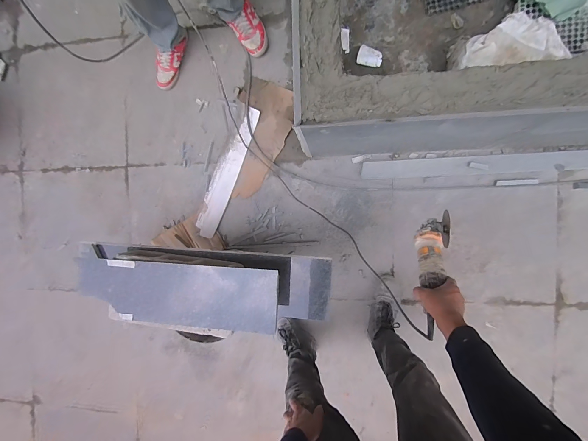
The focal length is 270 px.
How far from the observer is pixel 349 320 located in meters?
1.210

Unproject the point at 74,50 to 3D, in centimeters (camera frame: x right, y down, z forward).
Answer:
(-111.1, -86.4, 138.9)

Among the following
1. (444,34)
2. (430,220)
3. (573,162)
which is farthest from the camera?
(444,34)

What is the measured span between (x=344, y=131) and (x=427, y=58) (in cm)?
60.4

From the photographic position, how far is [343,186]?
1183 mm

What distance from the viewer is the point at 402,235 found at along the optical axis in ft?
3.862

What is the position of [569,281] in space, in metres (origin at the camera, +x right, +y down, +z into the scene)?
(1.095, 0.244, 1.090)

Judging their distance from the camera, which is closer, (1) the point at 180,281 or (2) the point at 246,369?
(1) the point at 180,281

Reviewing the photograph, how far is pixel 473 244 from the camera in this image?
1.128 meters

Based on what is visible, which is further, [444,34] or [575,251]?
[444,34]

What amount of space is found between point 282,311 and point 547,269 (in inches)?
42.27

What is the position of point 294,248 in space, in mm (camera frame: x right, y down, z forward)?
(1, 123, 1215)

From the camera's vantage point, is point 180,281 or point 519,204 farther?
point 519,204

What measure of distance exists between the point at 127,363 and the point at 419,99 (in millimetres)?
1709

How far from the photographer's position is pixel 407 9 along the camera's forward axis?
130.0 centimetres

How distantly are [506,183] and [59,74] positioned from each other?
2.180 metres

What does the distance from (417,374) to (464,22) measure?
1.506 m

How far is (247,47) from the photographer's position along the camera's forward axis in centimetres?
116.9

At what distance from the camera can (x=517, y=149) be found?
1105 millimetres

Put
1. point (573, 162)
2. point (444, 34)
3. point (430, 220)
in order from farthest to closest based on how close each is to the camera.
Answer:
point (444, 34) → point (573, 162) → point (430, 220)

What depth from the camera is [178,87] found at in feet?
4.244

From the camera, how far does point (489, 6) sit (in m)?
1.242

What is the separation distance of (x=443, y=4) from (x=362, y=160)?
85.6 cm
